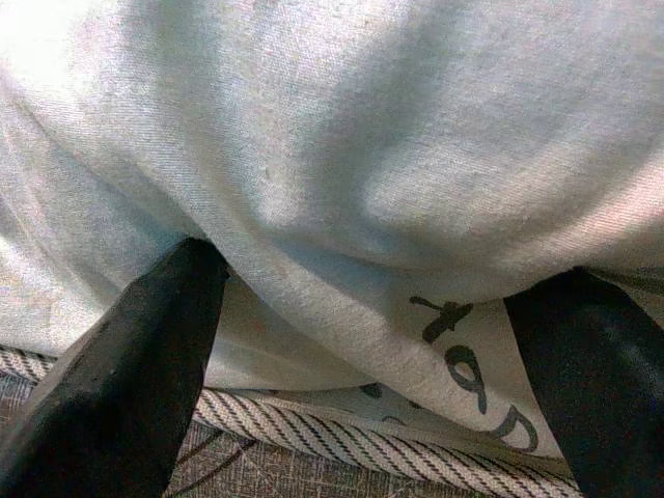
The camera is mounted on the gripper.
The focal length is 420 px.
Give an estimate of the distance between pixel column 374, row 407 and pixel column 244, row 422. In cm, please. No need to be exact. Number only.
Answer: 4
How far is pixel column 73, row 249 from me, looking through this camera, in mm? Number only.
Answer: 95
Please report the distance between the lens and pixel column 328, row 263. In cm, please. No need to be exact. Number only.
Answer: 8
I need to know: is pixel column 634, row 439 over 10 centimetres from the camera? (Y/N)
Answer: N
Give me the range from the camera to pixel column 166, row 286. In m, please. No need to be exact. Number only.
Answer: 0.07
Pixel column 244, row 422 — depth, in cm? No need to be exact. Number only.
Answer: 12
